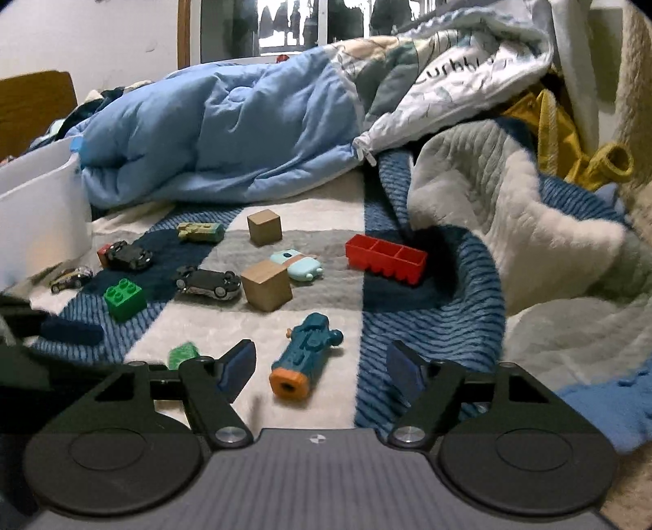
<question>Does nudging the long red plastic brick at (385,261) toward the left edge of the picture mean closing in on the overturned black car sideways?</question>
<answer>Yes</answer>
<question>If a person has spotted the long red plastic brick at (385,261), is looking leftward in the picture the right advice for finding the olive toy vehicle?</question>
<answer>Yes</answer>
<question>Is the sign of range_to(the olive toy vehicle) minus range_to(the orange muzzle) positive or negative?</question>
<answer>Positive</answer>
